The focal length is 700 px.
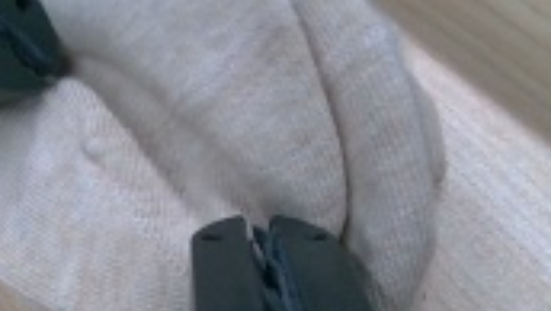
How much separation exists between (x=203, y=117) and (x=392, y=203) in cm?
3.0

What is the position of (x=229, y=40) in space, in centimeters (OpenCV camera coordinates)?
(-0.7, -1.6, 10.0)

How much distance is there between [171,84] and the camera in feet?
0.333

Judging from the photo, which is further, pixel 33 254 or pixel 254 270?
pixel 33 254

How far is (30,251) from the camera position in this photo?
104 mm

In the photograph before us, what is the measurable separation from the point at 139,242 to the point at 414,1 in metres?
0.076

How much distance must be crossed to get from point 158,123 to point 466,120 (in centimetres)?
5.9

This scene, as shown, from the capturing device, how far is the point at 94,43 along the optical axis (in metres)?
0.109

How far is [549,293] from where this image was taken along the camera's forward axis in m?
0.117

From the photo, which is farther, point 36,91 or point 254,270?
point 36,91

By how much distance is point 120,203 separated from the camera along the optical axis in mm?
104

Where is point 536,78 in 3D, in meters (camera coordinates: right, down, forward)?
(0.047, -0.014, 0.135)

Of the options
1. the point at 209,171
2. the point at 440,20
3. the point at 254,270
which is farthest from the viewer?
the point at 440,20

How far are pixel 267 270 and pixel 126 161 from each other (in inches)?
1.32

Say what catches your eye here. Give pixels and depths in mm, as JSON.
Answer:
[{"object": "cloth", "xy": [225, 49], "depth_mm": 99}]

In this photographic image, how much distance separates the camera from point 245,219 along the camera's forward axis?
10.1cm

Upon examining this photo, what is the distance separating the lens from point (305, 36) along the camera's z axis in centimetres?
9.8

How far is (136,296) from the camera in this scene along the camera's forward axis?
10.0 cm
